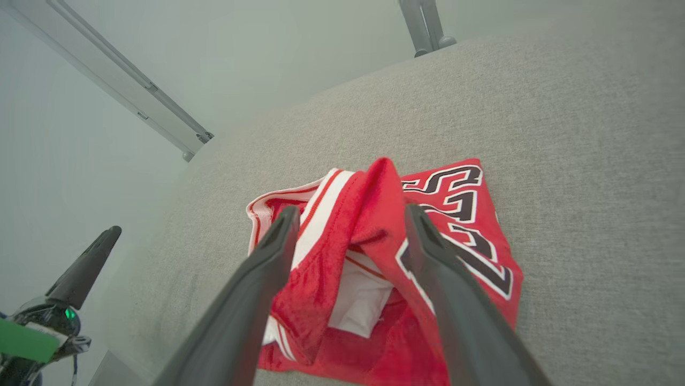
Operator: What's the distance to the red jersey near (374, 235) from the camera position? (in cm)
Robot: about 13.2 cm
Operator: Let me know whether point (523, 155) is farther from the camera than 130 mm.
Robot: yes
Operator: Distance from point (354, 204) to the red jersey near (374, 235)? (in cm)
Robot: about 2.0 cm
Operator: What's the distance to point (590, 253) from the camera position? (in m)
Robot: about 0.150 m
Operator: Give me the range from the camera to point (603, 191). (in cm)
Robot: about 16.2 cm
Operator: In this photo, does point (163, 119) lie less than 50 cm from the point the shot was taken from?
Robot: no
